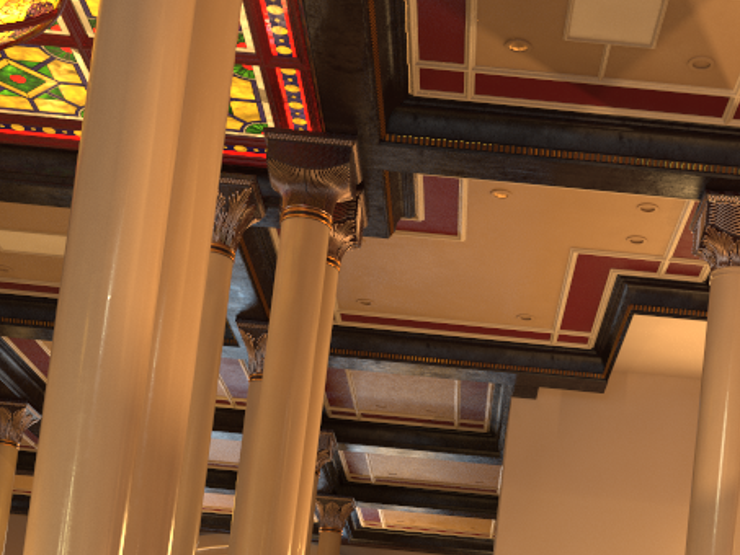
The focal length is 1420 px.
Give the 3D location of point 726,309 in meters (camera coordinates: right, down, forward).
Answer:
(2.60, 0.21, 10.60)

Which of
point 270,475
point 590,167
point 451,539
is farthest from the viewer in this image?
point 451,539

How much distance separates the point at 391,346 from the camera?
15.5 metres

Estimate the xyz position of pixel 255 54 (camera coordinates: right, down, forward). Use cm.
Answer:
(-78, -143, 1041)

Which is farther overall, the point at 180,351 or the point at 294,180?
the point at 294,180

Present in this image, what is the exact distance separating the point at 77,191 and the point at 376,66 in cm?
449

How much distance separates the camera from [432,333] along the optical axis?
1539 cm

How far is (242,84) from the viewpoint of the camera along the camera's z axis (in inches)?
426

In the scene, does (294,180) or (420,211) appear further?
(420,211)

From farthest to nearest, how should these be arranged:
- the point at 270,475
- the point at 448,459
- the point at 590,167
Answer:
the point at 448,459 → the point at 590,167 → the point at 270,475

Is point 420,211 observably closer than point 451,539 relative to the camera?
Yes

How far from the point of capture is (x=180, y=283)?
6301 mm

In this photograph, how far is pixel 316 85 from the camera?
400 inches

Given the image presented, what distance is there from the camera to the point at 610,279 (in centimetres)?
1340

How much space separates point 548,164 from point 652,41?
4.49 feet

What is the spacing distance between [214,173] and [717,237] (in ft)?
17.4

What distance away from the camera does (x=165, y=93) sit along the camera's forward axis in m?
5.71

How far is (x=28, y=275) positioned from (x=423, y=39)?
667 cm

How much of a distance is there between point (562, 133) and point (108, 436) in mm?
6105

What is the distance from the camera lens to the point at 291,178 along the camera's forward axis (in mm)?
10731

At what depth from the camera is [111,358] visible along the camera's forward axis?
17.4 feet

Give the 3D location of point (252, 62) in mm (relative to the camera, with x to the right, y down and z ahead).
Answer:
(-809, -1382, 10433)

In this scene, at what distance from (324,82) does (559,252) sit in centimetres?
370
